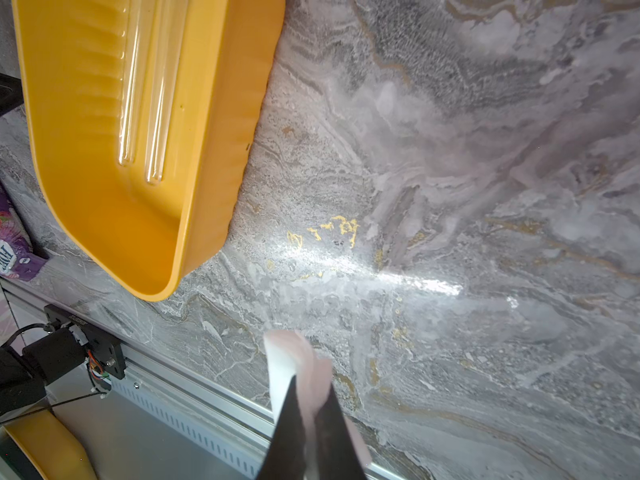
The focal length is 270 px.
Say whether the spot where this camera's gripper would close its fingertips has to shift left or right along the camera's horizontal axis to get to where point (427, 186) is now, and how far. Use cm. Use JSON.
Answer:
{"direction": "right", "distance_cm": 6.7}

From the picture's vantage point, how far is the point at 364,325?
208 mm

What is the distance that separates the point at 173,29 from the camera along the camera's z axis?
7.31 inches

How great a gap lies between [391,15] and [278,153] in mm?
98

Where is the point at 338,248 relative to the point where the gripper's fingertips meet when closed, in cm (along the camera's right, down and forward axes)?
(1.7, -4.4, 10.0)

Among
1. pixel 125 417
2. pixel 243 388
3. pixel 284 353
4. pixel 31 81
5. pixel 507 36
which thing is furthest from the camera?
pixel 125 417

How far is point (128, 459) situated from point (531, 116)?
0.785 m

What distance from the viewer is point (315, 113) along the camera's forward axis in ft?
0.564

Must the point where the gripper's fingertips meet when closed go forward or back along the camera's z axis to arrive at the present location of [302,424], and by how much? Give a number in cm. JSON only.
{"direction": "back", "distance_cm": 2.3}

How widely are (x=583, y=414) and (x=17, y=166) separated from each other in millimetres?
637

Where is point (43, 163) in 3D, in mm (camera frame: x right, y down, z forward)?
(-224, -57, 205)

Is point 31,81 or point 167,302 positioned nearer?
point 31,81

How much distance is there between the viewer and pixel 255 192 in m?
0.209

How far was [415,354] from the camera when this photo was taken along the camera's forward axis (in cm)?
19.8

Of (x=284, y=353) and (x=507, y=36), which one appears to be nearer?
(x=284, y=353)

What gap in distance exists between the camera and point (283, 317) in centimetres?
23.9

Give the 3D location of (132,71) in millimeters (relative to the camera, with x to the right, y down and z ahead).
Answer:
(-154, -129, 210)

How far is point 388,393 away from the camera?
21.9 centimetres

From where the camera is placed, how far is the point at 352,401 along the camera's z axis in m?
0.237

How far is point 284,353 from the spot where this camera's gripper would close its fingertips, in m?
0.014

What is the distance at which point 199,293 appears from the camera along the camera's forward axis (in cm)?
27.7

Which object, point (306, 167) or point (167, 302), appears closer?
point (306, 167)

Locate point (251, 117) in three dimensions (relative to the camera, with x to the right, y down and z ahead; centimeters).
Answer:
(-4.4, -7.4, 17.1)

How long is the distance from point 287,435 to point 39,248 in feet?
1.823

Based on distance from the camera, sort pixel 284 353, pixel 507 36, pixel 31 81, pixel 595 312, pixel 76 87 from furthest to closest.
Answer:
1. pixel 76 87
2. pixel 31 81
3. pixel 595 312
4. pixel 507 36
5. pixel 284 353

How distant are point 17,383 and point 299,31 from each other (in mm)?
511

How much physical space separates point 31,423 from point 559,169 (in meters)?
0.999
